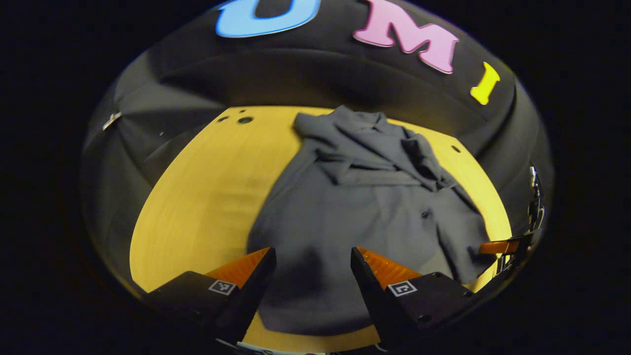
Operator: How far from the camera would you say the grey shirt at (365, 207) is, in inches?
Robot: 9.8
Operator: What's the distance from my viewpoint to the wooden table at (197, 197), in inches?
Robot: 9.1
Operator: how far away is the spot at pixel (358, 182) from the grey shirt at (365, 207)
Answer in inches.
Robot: 2.2
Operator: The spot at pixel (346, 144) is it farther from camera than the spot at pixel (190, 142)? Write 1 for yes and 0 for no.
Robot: 0
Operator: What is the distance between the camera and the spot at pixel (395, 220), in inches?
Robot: 9.1
